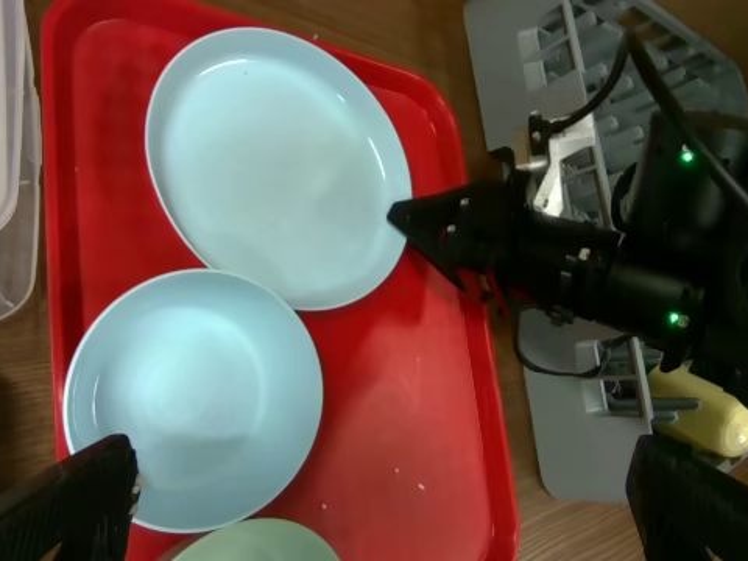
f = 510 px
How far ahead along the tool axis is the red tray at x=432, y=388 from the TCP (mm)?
234mm.

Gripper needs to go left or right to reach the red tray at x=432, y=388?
Right.

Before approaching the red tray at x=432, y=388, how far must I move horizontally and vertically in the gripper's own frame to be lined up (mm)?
34mm right, then 166mm down.

